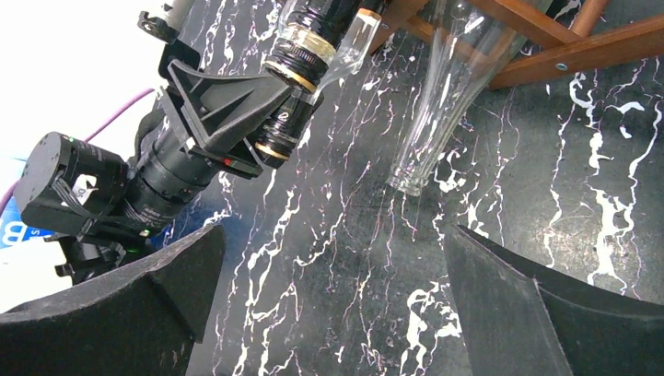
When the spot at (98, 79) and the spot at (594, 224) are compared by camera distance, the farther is the spot at (98, 79).
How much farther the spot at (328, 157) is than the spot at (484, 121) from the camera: 9.7 cm.
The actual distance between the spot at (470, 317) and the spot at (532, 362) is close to 3.8 cm.
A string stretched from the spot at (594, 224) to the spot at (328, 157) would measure 26.8 cm.
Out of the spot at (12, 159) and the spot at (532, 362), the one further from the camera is the spot at (12, 159).
